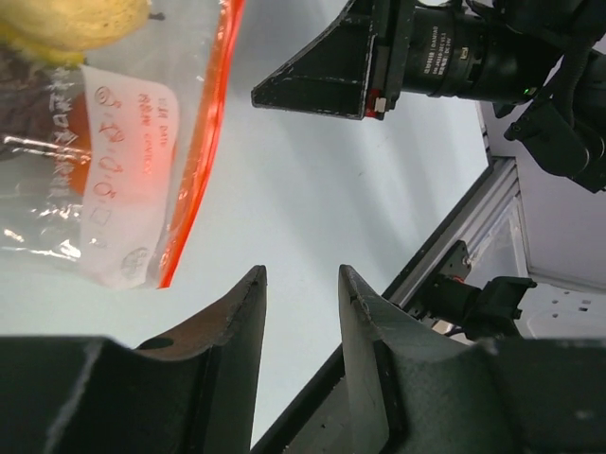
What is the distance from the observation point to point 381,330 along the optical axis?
8.6 centimetres

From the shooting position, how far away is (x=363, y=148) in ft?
1.43

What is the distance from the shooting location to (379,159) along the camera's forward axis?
0.46 m

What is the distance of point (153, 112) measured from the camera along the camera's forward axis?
0.24m

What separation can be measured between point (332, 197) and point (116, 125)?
0.781 ft

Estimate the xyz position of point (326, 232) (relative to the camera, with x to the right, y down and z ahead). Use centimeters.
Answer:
(2.2, 0.4, 41.7)

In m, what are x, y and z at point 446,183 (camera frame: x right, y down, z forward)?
(0.212, -0.067, 0.561)

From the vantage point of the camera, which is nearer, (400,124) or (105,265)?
(105,265)

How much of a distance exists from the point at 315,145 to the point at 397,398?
34.6 cm

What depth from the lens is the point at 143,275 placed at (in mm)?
285

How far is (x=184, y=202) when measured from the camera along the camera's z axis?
300mm

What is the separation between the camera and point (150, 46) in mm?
271

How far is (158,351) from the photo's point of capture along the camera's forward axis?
0.230ft

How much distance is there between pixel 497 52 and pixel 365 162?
21.0 centimetres

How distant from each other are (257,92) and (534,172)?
61.4 cm

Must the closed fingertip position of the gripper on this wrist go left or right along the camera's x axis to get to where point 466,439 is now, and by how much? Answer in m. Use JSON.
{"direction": "right", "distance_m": 0.021}

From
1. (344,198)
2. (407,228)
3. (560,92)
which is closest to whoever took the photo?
(560,92)

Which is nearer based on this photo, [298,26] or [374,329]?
[374,329]

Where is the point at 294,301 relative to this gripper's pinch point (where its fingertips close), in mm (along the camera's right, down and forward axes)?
(-11, 61, 253)

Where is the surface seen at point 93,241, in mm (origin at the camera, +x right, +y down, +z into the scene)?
(-151, 10, 263)

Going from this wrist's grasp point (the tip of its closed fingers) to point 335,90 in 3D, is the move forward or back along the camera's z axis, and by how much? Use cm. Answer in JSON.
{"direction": "forward", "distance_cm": 10.8}

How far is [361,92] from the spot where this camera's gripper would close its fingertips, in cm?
15.6

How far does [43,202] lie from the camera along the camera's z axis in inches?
9.63

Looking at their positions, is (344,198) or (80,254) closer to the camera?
(80,254)

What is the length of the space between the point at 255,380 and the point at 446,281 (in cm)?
48.0

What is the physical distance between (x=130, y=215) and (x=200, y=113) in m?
0.10

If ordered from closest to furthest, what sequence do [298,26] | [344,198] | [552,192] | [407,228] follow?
[298,26], [344,198], [407,228], [552,192]
